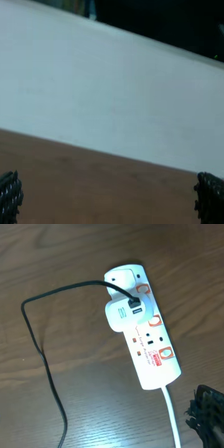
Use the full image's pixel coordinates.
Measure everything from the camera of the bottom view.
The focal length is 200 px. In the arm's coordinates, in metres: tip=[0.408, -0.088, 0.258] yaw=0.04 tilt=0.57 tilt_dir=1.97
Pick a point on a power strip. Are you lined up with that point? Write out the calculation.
Power strip: pixel (152, 348)
Spot straight below the gripper: (119, 370)
Offset right in the picture ≈ 0.054 m
Offset up in the picture ≈ 0.037 m
Picture right, in the arm's axes = (cos(yaw), sin(yaw)) = (cos(0.04), sin(0.04)) = (0.999, 0.040)
Picture up, in the arm's axes = (-sin(yaw), cos(yaw)) = (-0.040, 0.999)
Move = offset right * picture right + offset up * picture up = 0.054 * (0.999, 0.040) + 0.037 * (-0.040, 0.999) = (0.052, 0.039) m
Target = tip + move = (0.408, -0.088) + (0.052, 0.039) = (0.460, -0.049) m
Distance to move = sqrt(0.052^2 + 0.039^2) = 0.065 m
Lined up (within 0.02 m)? 0.065 >= 0.02, so no
